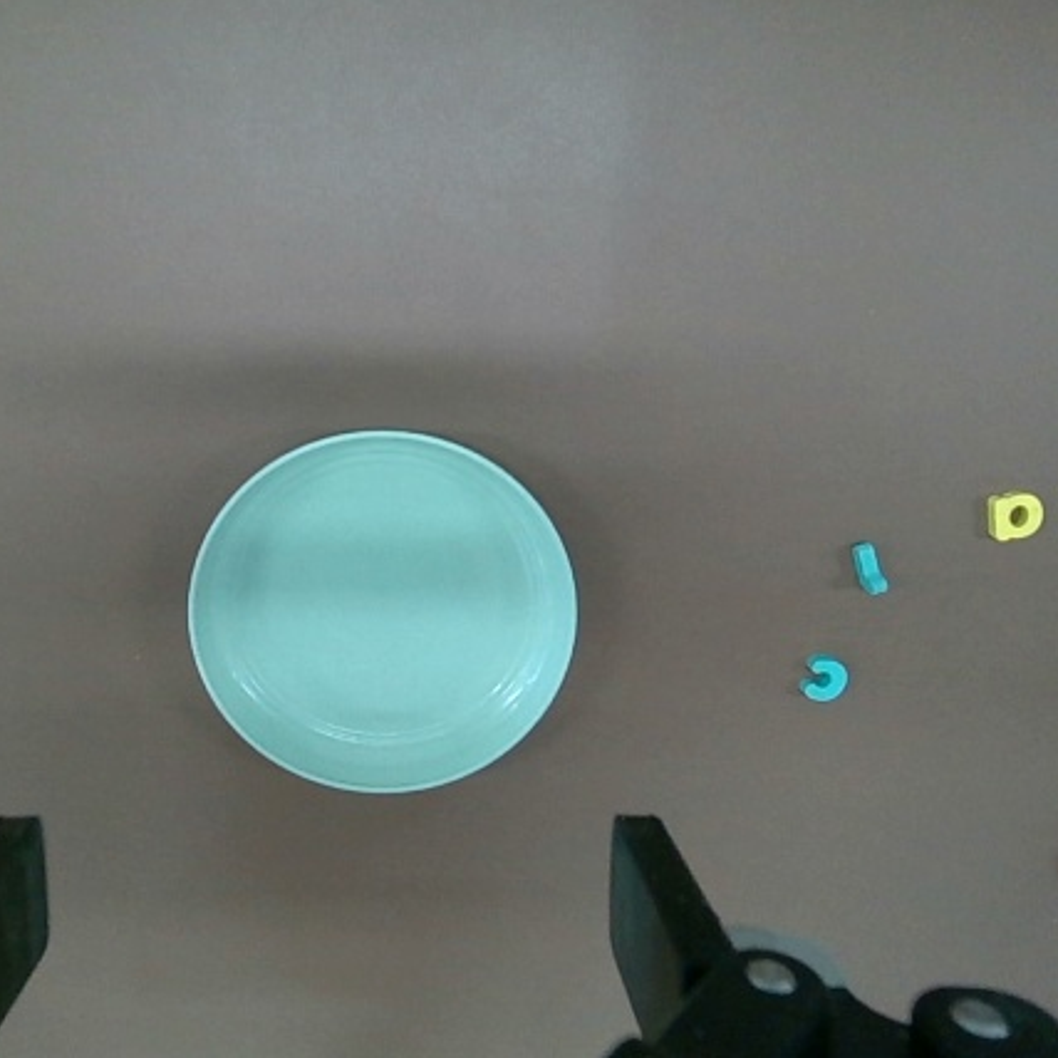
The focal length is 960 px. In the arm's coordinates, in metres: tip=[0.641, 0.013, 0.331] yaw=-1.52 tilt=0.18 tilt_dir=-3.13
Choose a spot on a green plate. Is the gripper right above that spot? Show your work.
Green plate: at (380, 581)
Where the gripper would land: (373, 430)
Offset right in the image ≈ 0.001 m
Offset up in the image ≈ -0.084 m
Image right, in the arm's axes = (cos(yaw), sin(yaw)) = (cos(-1.52), sin(-1.52)) = (0.051, -0.999)
Image up, in the arm's axes = (-sin(yaw), cos(yaw)) = (0.999, 0.051)
Move = offset right * image right + offset up * image up = 0.001 * (0.051, -0.999) + (-0.084) * (0.999, 0.051) = (-0.084, -0.005) m
New position = tip + move = (0.641, 0.013) + (-0.084, -0.005) = (0.557, 0.008) m
Distance to move = sqrt((-0.084)^2 + (-0.005)^2) = 0.084 m
Lined up (within 0.02 m)? 0.084 >= 0.02, so no
